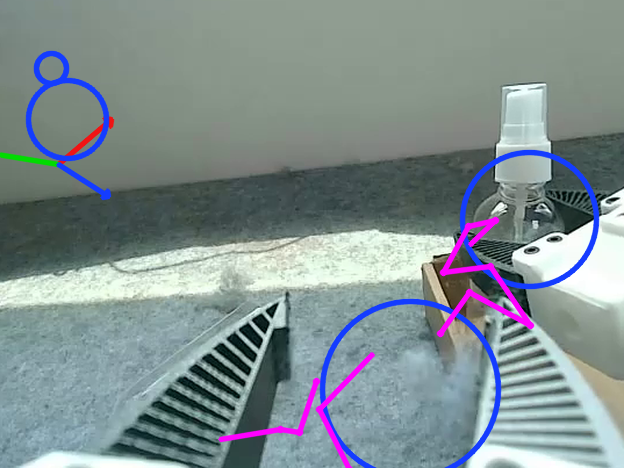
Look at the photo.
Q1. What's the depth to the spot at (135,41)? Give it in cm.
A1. 42.0 centimetres.

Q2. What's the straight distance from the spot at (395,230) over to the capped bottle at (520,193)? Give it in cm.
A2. 16.8 centimetres.

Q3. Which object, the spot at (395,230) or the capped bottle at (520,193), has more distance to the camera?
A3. The spot at (395,230).

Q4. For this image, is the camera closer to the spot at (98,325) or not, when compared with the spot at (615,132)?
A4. Yes.

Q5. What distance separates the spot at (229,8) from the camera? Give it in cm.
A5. 40.7 centimetres.

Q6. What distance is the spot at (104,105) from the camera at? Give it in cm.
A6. 44.9 centimetres.

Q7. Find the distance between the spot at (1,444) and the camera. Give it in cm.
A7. 28.1 centimetres.

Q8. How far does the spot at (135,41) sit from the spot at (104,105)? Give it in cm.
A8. 6.5 centimetres.

